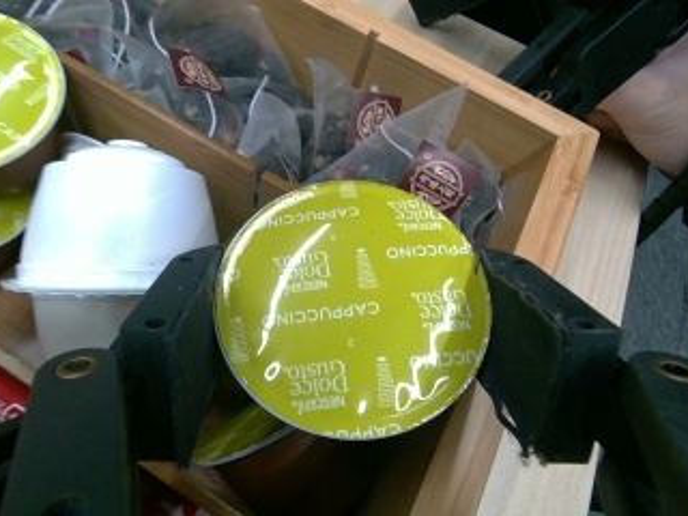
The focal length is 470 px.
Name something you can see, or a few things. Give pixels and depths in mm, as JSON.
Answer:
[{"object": "green Cappuccino lid", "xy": [351, 308], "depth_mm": 83}, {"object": "white capsule", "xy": [117, 222], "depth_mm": 95}]

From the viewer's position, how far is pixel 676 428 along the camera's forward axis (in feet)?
0.187

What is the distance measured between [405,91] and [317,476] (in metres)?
0.125

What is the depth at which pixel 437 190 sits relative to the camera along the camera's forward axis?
0.463ft

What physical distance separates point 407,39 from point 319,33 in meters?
0.030

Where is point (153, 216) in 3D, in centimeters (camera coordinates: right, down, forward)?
(-4.1, -0.9, 9.8)

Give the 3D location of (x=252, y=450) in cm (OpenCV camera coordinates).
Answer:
(-2.2, 4.6, 10.9)

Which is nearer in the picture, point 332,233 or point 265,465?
point 332,233

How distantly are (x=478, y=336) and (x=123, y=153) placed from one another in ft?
0.276

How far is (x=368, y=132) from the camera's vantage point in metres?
0.159

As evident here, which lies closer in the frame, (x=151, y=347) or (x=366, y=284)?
(x=151, y=347)

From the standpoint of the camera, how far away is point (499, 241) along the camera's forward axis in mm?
143

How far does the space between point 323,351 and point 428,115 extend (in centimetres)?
9.3

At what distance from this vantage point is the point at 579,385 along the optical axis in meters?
0.072

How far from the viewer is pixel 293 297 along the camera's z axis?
3.28 inches

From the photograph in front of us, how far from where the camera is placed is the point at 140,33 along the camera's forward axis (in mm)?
155

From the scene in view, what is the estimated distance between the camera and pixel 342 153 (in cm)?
16.0

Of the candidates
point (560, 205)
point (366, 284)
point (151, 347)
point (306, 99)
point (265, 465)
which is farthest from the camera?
point (306, 99)
